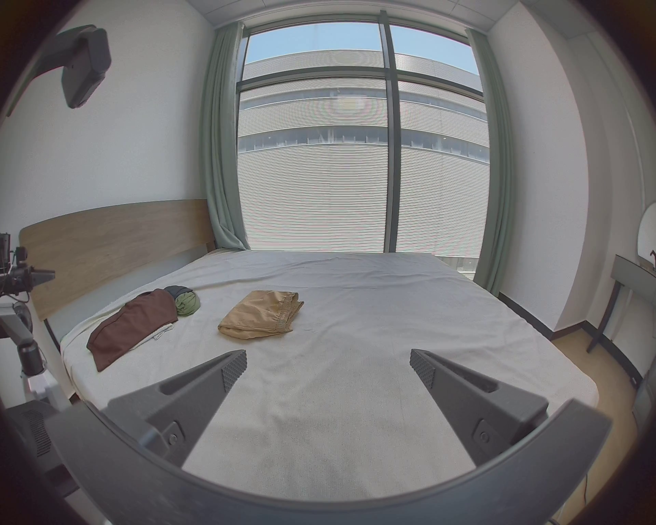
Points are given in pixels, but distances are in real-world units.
How far does the point at (x=298, y=241) sit from the point at (x=240, y=141)? Don't use digits.
Answer: One hundred seven centimetres.
At what distance from the camera does the point at (x=400, y=396) appear? Don't use digits.
Answer: Thirty centimetres.
Report the depth value at the point at (x=315, y=246). Don't use digits.
Answer: One hundred fifty-six centimetres.
